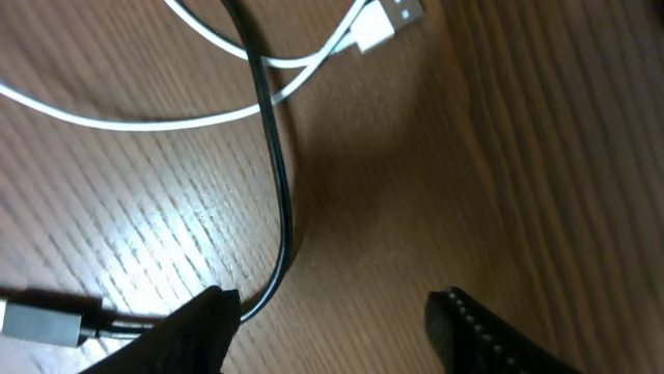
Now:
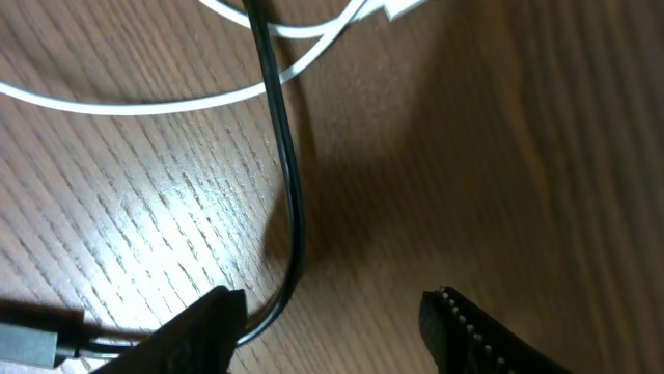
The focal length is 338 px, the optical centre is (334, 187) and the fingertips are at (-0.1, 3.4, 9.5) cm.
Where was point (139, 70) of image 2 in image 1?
[155, 93]
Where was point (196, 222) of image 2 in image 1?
[201, 220]
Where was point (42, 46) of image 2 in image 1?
[75, 73]
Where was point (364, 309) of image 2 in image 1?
[344, 294]
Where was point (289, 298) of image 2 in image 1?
[279, 285]
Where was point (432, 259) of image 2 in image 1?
[400, 251]
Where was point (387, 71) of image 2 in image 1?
[360, 94]
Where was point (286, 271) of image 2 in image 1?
[277, 263]
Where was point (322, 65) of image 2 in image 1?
[306, 90]
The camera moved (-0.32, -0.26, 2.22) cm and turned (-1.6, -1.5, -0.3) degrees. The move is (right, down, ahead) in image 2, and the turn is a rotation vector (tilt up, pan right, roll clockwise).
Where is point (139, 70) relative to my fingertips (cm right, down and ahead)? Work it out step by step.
Same point in image 1: (155, 93)
Lens distortion: small
With the camera's turn undone = (155, 93) rotated by (1.6, 1.5, 0.3) degrees = (165, 83)
Disparity in x = 165 - 139 = 26 px
Pixels from centre = 165 - 334 = -169 px
Depth = (focal length * move right - pixels from centre * move ahead) / disparity = (338 * (-0.32) - (-169) * 2.22) / 26 = (-108.16 - (-375.18)) / 26 = 267.02 / 26 = 10.3 cm
Right of the camera = (x - centre x) * depth / focal length = (139 - 334) * 10.3 / 338 = -5.9 cm
Down from the camera = (y - centre y) * depth / focal length = (70 - 187) * 10.3 / 338 = -3.6 cm
From the fingertips = (right, down, depth) - fingertips = (-5.9, -3.6, 10.3) - (-0.1, 3.4, 9.5) = (-5.8, -7.0, 0.8) cm
Between the fingers? no
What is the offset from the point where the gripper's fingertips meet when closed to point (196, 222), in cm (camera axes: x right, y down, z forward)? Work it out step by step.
Same point in image 1: (201, 220)
Lens distortion: small
With the camera's turn undone = (201, 220) rotated by (1.6, 1.5, 0.3) degrees = (211, 210)
Disparity in x = 211 - 196 = 15 px
Pixels from centre = 211 - 334 = -123 px
Depth = (focal length * move right - pixels from centre * move ahead) / disparity = (338 * (-0.32) - (-123) * 2.22) / 15 = (-108.16 - (-273.06)) / 15 = 164.9 / 15 = 11.0 cm
Right of the camera = (x - centre x) * depth / focal length = (196 - 334) * 11.0 / 338 = -4.5 cm
Down from the camera = (y - centre y) * depth / focal length = (222 - 187) * 11.0 / 338 = 1.1 cm
From the fingertips = (right, down, depth) - fingertips = (-4.5, 1.1, 11.0) - (-0.1, 3.4, 9.5) = (-4.4, -2.3, 1.5) cm
Between the fingers? no
